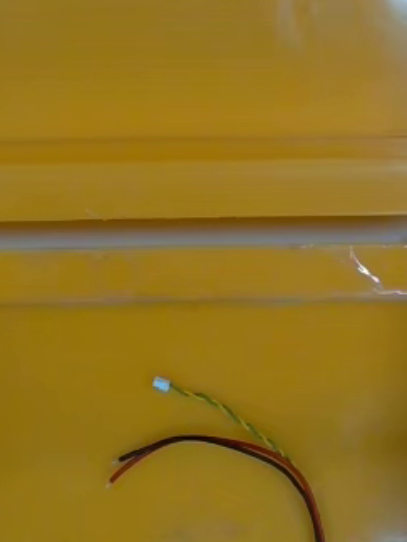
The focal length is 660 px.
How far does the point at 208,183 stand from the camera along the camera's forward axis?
6.78 inches

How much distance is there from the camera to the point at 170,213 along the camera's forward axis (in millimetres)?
172

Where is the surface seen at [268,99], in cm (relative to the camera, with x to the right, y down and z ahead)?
(2.2, -5.8, 23.3)

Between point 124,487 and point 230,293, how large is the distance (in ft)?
0.388

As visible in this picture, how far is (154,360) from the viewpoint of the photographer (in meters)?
0.247

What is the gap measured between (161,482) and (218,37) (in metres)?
0.166

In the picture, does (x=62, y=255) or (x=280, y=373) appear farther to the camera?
(x=280, y=373)

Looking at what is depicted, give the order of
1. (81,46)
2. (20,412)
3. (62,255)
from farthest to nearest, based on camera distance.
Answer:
(20,412)
(81,46)
(62,255)

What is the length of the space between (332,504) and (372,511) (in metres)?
0.017

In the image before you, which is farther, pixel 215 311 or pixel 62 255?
pixel 215 311

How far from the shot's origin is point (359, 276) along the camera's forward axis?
7.14 inches

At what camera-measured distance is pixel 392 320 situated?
0.839ft

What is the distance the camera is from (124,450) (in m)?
0.253

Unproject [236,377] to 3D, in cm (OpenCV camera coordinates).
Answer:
(1.2, 4.1, 25.2)

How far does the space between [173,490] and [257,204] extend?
0.137 meters

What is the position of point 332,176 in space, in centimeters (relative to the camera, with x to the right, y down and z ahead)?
(3.2, -2.4, 17.6)

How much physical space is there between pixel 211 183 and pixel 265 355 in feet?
0.324

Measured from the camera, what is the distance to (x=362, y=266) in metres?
0.181

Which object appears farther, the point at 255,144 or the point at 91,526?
the point at 91,526

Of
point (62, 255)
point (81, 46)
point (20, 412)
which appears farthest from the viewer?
point (20, 412)

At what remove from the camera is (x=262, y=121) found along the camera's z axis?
23.4cm

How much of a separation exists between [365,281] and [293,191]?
0.031 meters

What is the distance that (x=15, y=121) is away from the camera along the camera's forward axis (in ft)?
0.732
